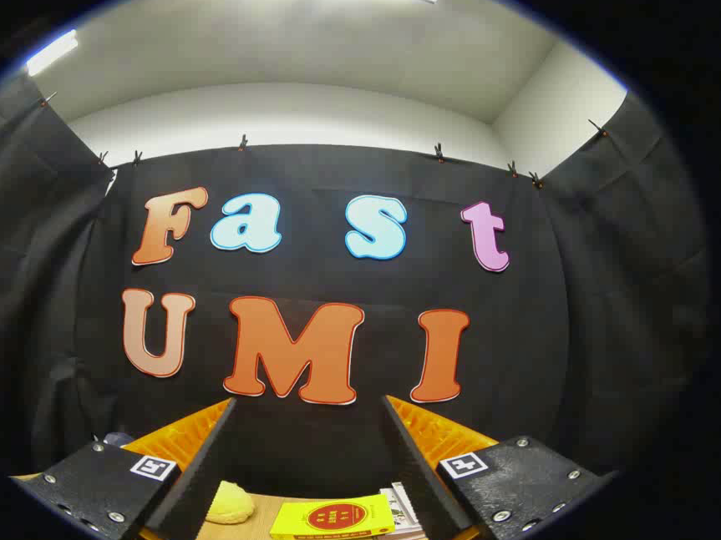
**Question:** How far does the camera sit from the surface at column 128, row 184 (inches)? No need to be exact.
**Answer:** That's 35 inches.

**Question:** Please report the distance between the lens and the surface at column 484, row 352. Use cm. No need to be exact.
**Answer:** 74 centimeters.

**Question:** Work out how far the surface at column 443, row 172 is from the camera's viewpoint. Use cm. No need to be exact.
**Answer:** It's about 97 centimeters away.

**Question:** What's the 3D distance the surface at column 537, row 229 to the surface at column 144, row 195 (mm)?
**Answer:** Around 1617 millimeters, point to point.

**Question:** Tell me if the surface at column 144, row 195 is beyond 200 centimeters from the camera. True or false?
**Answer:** False

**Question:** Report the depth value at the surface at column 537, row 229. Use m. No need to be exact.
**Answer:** 0.91 meters from the camera.

